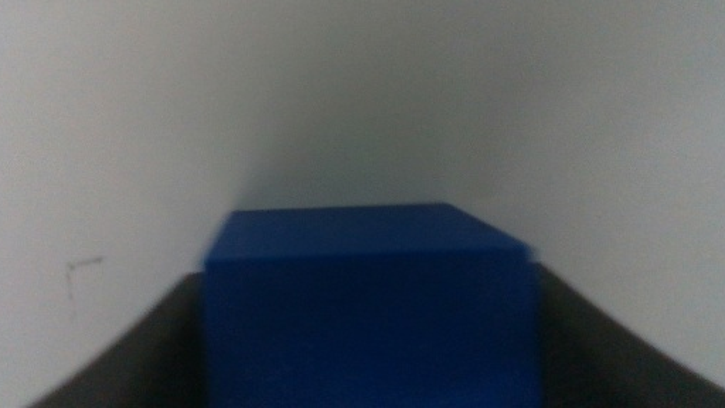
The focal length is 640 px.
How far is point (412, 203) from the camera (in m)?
0.147
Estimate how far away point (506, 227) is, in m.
0.149
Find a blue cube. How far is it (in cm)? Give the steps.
Position in the image: (373, 301)
Edges: (204, 306), (535, 306)
Size in the image = 535 - 204 = 331 px
True size ≈ 5.2 cm
Distance = focal length * true size / size in the image = 640 * 5.2 / 331 = 10.1 cm
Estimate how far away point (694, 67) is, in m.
0.150
